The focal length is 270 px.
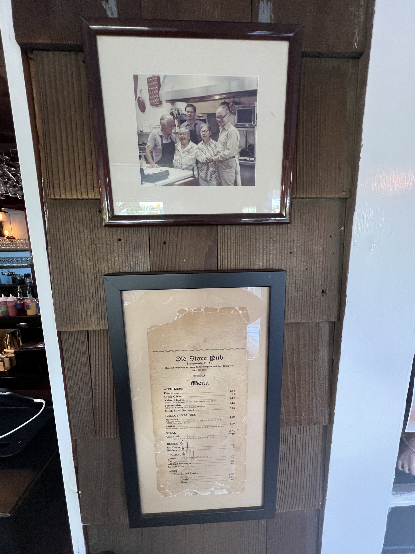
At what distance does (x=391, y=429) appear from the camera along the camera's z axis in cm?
56

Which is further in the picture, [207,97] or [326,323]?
[326,323]

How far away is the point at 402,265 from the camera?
0.50 metres

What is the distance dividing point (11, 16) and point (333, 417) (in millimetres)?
909

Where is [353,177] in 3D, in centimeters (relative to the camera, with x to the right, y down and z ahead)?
(26, -18, 49)

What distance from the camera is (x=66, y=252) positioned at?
487mm

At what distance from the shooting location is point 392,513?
0.63m

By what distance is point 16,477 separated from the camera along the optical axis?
1.96 ft

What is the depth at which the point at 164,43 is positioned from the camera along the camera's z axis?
41cm

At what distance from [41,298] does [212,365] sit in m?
0.35

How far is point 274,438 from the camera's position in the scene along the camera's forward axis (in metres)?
0.55

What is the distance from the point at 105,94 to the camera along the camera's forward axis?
0.42 meters

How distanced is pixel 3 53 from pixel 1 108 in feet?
2.86

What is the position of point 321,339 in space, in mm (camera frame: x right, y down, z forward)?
(233, 130, 546)

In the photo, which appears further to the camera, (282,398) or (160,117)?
(282,398)

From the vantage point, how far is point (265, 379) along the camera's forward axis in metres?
0.53

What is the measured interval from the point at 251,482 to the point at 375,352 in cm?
38

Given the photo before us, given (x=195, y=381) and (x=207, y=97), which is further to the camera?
(x=195, y=381)

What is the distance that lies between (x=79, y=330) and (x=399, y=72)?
0.73 m

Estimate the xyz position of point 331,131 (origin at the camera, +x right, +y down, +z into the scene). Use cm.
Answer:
(22, -26, 48)

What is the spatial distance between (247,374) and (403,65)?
0.60 meters
